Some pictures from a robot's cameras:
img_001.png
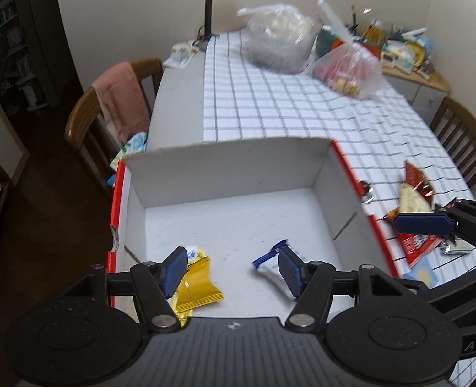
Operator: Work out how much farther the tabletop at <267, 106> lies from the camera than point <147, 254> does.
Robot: 0.214 metres
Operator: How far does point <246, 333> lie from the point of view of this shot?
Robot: 0.054 metres
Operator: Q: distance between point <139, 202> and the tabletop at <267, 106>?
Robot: 0.357 metres
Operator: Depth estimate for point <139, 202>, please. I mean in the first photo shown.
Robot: 0.315 metres
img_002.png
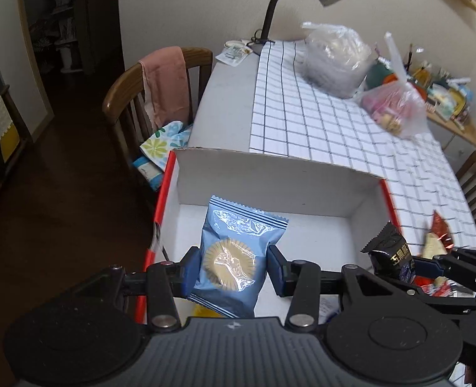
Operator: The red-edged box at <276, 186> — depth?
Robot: 0.302 metres
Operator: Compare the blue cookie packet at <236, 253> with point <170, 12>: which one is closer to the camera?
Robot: the blue cookie packet at <236, 253>
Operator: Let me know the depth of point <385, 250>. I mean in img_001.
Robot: 0.205 metres
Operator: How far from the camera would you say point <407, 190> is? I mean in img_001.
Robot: 0.305 metres
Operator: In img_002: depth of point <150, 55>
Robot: 0.549 metres
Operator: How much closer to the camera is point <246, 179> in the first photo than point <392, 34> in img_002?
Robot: 0.361 metres
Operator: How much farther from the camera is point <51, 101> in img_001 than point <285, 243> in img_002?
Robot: 1.496 metres
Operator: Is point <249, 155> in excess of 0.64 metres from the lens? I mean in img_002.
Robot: no
